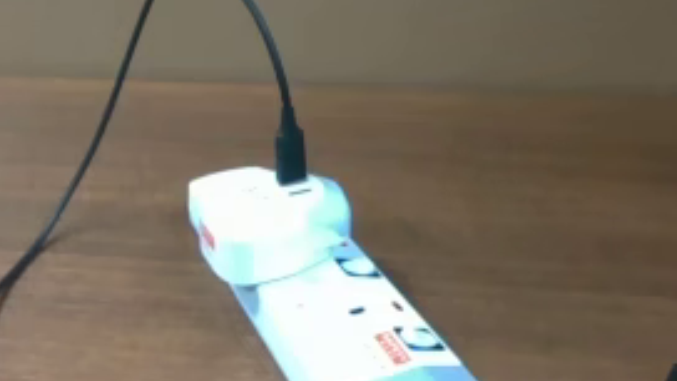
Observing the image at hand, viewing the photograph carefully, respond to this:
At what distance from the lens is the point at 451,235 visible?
0.472m

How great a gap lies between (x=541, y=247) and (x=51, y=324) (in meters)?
0.265

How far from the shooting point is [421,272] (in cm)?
44.2

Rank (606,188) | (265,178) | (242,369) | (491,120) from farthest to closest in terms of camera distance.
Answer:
1. (491,120)
2. (606,188)
3. (265,178)
4. (242,369)

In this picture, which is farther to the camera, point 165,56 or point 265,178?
point 165,56

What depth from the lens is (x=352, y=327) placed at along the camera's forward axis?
361 millimetres

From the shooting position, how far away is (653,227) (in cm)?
49.2

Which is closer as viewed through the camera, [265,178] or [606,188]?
[265,178]

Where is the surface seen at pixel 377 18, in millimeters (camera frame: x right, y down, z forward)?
(29, -135, 626)

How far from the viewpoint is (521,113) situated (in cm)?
62.0

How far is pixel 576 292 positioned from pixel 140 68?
382 mm

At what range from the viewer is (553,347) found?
396 millimetres

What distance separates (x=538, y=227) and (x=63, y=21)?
39.2cm

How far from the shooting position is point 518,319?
0.412m

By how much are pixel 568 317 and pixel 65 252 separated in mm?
263

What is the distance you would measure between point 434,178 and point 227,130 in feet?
0.492

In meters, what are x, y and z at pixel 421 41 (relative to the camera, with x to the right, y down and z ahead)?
(0.064, -0.118, 0.637)

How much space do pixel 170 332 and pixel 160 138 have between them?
7.90 inches

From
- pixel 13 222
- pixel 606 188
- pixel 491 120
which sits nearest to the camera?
pixel 13 222

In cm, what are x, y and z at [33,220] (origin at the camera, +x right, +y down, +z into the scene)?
(-17.8, 1.7, 46.1)

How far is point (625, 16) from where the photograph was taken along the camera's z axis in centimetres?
63.3

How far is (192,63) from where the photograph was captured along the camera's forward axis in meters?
0.641

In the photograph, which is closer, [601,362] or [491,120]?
[601,362]
